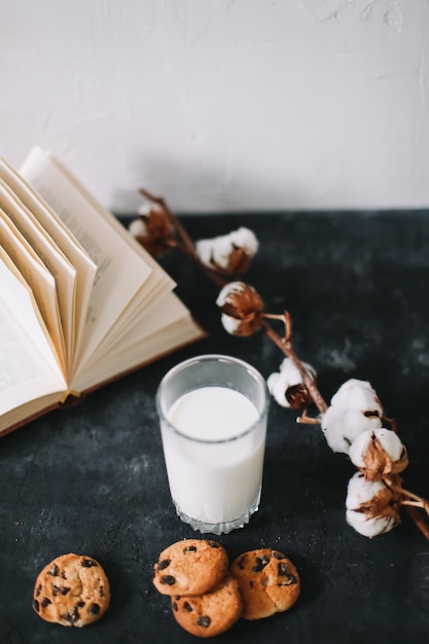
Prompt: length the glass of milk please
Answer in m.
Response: 0.115

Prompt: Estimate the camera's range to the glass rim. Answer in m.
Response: 0.771

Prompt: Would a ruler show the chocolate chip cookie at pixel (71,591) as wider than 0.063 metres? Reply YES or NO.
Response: NO

